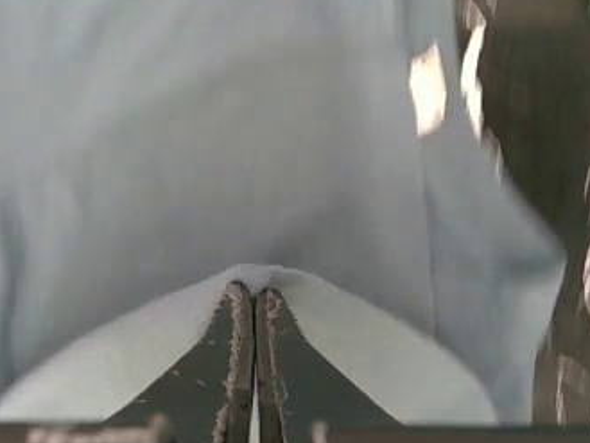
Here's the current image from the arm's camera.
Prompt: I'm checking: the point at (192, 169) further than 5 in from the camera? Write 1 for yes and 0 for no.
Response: 1

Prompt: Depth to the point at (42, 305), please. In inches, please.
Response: 12.4 in from the camera.

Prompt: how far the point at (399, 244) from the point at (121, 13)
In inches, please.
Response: ~6.5 in

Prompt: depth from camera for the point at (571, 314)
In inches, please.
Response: That's 12.1 in.

